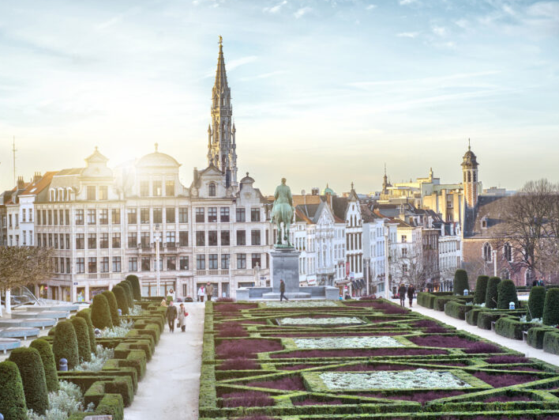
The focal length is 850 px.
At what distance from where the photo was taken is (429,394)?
23851mm

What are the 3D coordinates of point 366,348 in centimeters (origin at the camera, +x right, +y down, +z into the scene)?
(331, 525, 3249)

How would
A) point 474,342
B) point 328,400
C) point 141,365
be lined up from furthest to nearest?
point 474,342, point 141,365, point 328,400

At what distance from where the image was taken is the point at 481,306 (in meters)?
47.8

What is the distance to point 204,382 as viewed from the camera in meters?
25.4

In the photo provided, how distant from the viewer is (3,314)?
52406 mm

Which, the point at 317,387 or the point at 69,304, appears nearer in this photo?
the point at 317,387

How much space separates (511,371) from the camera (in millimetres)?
27119

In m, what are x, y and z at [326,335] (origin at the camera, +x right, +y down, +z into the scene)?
(2.05, 5.49, 37.36)

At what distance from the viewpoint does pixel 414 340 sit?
35.5 meters

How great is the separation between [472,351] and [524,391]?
25.6 feet

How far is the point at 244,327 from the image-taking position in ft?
130

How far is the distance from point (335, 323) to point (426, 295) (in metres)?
15.5

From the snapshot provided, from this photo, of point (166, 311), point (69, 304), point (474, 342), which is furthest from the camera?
point (69, 304)

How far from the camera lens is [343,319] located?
43641 millimetres

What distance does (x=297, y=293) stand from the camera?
183 feet

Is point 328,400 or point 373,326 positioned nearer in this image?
point 328,400

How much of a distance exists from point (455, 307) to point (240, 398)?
91.5 ft

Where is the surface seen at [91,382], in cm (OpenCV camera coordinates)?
(-542, 495, 2440)

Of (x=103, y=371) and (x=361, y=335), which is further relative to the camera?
(x=361, y=335)

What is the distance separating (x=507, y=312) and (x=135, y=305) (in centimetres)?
2106

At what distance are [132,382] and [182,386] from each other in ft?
8.40

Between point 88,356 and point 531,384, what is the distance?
14.3m
